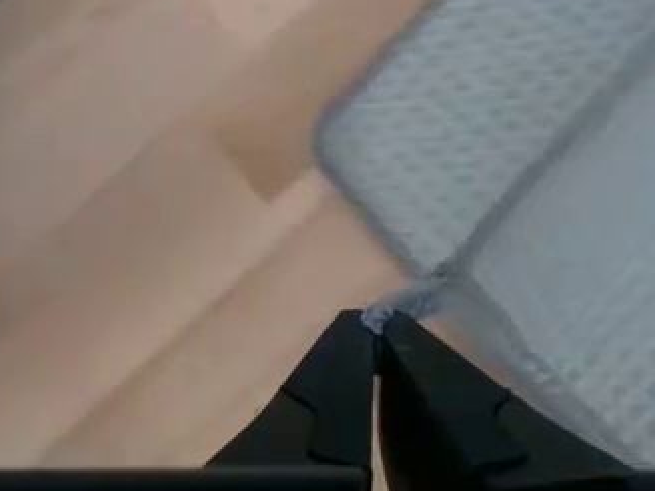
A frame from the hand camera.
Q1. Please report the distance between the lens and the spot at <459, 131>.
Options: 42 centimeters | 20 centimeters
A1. 20 centimeters

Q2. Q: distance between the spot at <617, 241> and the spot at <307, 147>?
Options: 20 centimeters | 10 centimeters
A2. 10 centimeters

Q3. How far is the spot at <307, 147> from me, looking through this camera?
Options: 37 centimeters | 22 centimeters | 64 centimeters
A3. 22 centimeters

